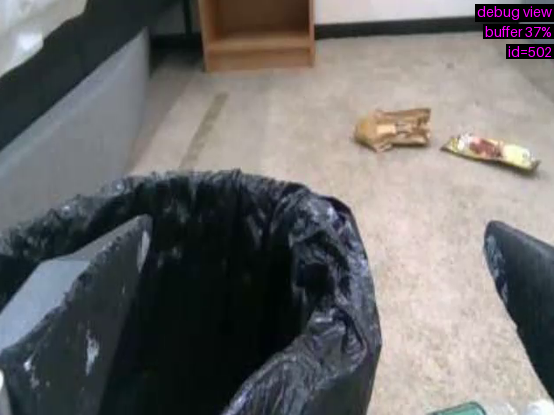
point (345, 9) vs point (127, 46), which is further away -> Point (345, 9)
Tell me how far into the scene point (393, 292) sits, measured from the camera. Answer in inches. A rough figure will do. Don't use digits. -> Twenty-six inches
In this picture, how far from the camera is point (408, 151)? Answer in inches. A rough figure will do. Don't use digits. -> Forty inches
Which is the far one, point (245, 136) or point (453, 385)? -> Point (245, 136)
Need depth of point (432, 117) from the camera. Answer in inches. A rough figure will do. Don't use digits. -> Forty-five inches
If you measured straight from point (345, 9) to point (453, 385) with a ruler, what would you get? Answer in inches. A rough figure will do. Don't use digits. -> Fifty-seven inches
